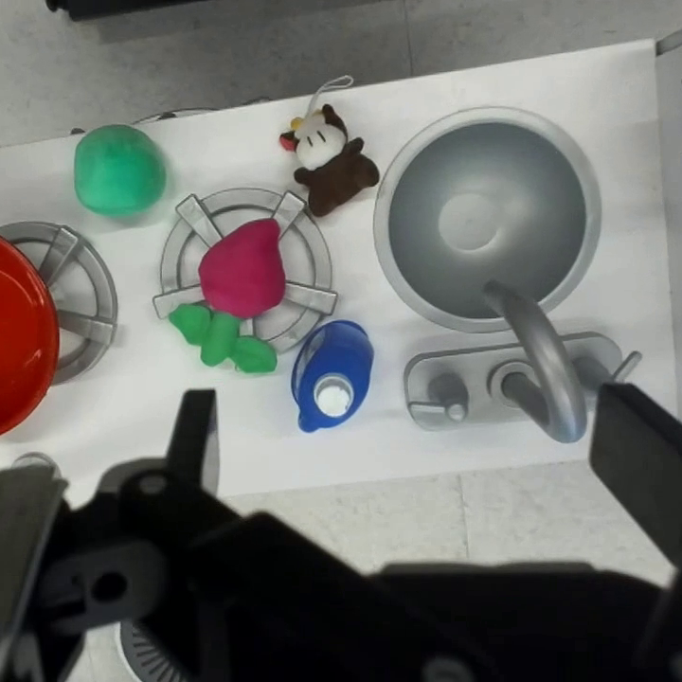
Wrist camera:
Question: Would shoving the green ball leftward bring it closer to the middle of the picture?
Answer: no

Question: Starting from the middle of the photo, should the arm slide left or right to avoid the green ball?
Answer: right

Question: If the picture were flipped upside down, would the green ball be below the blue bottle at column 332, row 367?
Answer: yes

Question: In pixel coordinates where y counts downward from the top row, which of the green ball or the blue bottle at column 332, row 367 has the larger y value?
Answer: the blue bottle

